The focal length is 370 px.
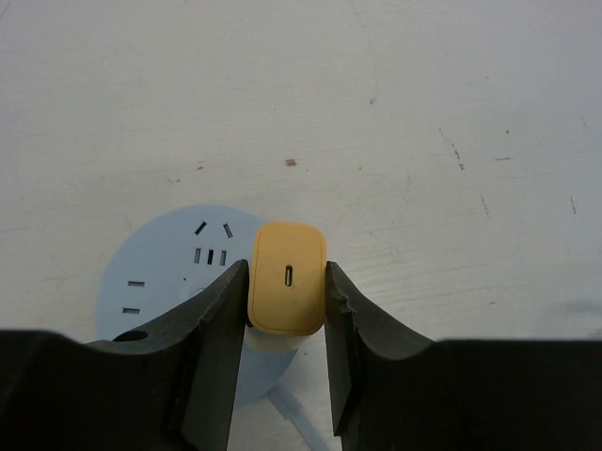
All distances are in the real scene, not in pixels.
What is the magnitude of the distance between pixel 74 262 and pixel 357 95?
201 mm

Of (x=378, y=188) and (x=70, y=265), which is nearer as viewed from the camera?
(x=70, y=265)

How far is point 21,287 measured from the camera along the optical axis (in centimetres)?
19.3

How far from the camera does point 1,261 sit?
0.643 ft

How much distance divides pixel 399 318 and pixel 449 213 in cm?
7.4

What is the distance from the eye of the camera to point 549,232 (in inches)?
9.24

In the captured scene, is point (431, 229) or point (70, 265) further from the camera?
point (431, 229)

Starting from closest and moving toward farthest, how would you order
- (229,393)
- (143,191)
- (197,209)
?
(229,393), (197,209), (143,191)

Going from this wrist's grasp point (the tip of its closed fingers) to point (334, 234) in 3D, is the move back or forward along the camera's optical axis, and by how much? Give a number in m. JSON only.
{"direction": "forward", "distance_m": 0.070}

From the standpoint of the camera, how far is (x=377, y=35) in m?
0.26

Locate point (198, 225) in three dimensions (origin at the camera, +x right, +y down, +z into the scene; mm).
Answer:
(-51, -3, 180)

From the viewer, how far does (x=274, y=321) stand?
0.12 metres

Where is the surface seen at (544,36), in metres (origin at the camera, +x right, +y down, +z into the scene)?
(0.187, -0.151, 0.281)

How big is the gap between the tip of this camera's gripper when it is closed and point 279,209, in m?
0.08

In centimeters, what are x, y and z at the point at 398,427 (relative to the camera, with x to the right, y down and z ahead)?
(1.3, 2.7, 5.0)

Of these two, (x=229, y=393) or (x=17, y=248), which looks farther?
(x=17, y=248)

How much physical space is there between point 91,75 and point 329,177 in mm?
165

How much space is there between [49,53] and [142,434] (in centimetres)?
26.5

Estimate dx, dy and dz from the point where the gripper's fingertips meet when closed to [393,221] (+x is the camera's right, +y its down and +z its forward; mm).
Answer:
(63, -23, 76)

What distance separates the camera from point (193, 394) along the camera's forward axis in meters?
0.07

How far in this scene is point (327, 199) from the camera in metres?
0.23

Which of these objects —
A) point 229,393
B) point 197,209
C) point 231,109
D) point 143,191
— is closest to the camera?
point 229,393

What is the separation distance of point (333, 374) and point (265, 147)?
0.522 ft

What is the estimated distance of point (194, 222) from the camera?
181 mm

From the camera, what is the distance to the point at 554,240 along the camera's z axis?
234 millimetres

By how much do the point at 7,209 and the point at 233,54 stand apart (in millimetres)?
166

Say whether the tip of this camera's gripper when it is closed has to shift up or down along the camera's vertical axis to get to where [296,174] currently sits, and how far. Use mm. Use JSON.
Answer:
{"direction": "up", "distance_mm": 52}
